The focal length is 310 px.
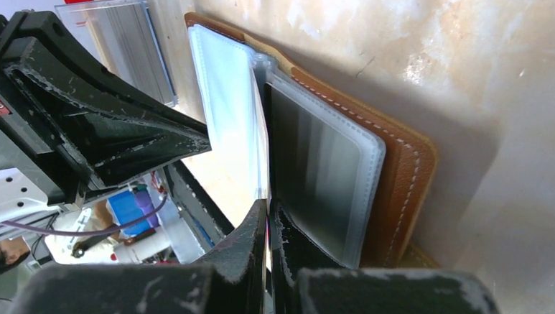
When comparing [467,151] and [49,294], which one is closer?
[49,294]

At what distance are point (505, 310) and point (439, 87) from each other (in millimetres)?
64

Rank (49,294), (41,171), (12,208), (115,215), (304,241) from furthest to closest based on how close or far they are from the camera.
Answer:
(115,215), (12,208), (41,171), (304,241), (49,294)

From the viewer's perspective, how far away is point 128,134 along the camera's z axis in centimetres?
19.9

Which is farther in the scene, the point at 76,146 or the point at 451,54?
the point at 76,146

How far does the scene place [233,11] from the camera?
144 mm

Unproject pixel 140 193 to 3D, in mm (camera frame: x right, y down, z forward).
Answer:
(-418, 112, 944)

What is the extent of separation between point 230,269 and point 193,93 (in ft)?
0.623

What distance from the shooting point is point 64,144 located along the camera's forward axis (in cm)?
17.5

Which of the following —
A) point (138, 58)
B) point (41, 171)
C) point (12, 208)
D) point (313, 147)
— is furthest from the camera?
point (12, 208)

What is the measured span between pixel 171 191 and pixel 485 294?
0.494 metres

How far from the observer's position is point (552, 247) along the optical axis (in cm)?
6.8

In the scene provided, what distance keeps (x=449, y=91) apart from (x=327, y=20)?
0.045 meters

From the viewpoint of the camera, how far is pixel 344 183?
4.26 inches

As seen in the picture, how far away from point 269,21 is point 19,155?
14.8 cm

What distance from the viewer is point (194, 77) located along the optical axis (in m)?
0.224

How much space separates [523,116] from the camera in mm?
64

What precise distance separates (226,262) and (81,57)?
0.164 m

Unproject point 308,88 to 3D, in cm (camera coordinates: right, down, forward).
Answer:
(1.1, -2.4, 11.1)

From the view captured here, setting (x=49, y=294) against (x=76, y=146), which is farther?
(x=76, y=146)

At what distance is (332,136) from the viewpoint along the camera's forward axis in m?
0.105

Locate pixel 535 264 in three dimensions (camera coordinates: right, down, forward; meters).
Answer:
(0.062, 0.026, 0.073)

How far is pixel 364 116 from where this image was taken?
0.310ft
